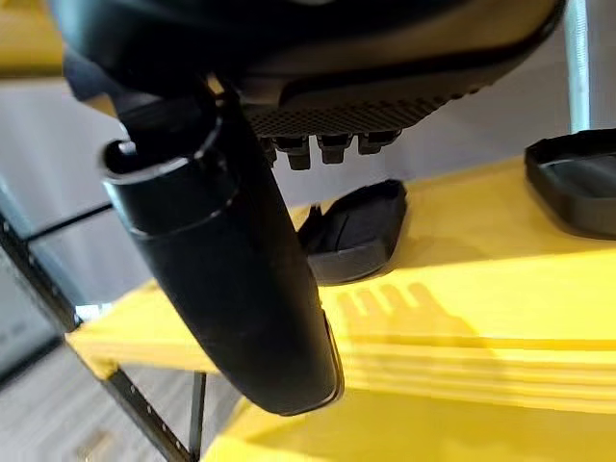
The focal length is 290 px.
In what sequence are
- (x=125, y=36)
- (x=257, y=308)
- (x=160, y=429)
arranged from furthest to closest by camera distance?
1. (x=160, y=429)
2. (x=257, y=308)
3. (x=125, y=36)

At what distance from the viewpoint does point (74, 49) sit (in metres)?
0.04

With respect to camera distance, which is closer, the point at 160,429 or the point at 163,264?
the point at 163,264

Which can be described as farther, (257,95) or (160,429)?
(160,429)

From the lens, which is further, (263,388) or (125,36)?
(263,388)

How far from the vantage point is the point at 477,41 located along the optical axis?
46 millimetres

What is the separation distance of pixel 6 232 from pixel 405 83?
26.58 inches

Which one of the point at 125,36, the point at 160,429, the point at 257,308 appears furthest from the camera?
the point at 160,429

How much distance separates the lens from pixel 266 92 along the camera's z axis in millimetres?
56

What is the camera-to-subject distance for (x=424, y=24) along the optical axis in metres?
0.04

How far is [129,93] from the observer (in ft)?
0.16

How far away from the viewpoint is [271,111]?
0.209 feet

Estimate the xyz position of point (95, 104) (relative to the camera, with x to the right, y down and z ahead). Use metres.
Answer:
(-0.038, -0.024, 0.052)

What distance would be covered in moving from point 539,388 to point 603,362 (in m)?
0.04

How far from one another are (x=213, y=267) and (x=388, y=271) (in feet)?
0.82

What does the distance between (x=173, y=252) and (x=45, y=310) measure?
64.1 centimetres

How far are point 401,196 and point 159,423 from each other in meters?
0.67

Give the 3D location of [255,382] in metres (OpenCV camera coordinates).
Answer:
(-0.013, 0.036, 0.074)

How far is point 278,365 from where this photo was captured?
0.07 meters

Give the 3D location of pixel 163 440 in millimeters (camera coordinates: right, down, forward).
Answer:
(-309, 429, 617)

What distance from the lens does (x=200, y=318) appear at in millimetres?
62

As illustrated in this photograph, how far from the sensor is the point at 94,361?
18.20 inches

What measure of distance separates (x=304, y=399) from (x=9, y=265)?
63.4 centimetres
